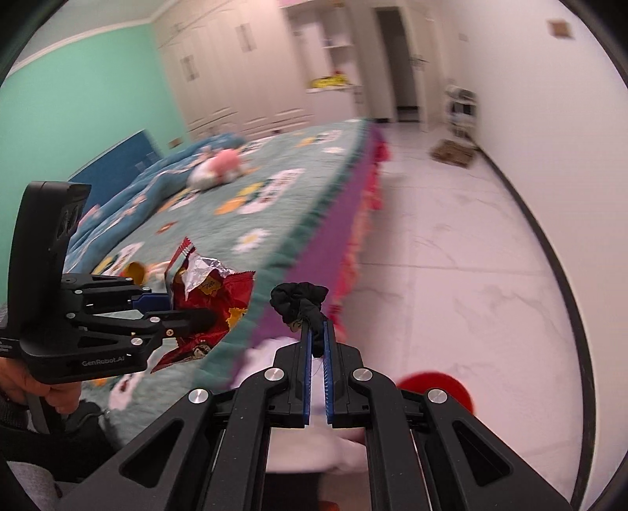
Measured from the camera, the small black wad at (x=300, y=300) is 13.1 cm away.
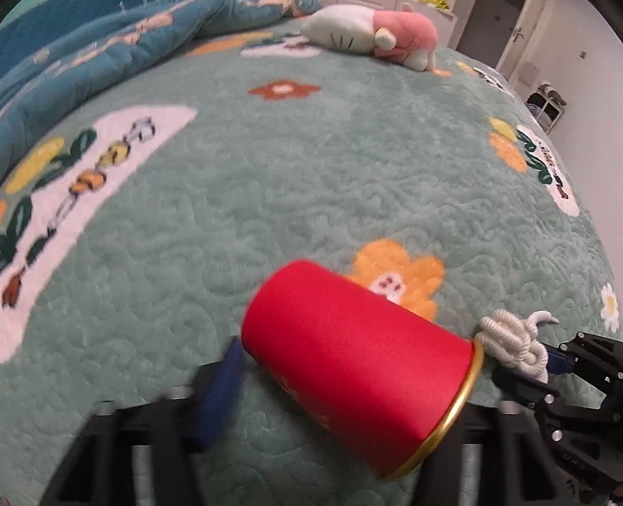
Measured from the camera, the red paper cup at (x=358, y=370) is 7.3 cm away.
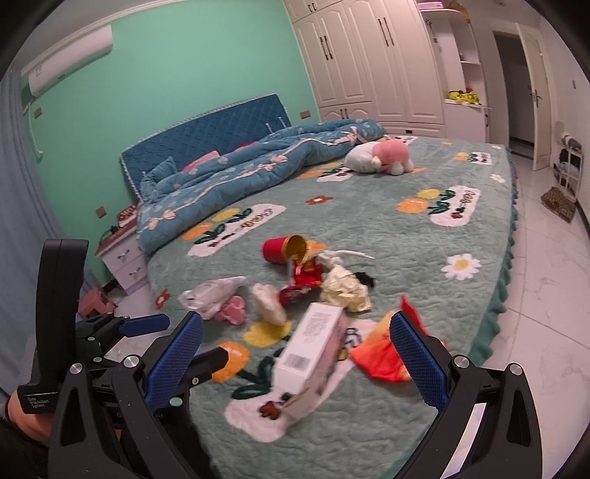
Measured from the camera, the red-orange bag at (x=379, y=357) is 23.6 cm away.
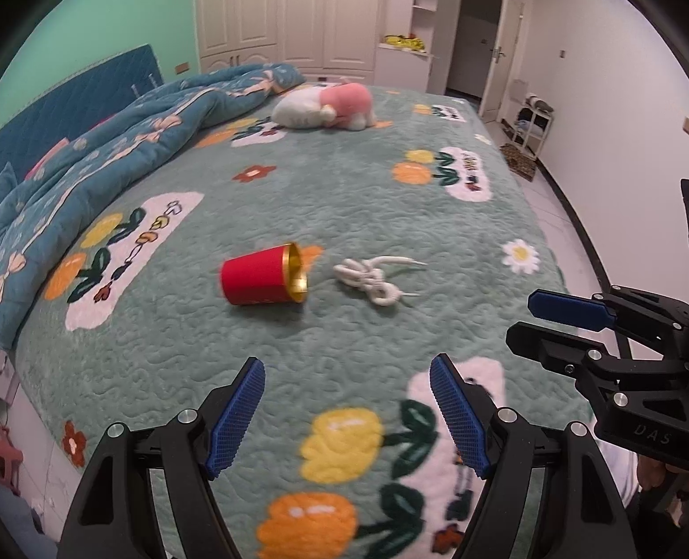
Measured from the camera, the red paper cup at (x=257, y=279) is 25.7 cm away.
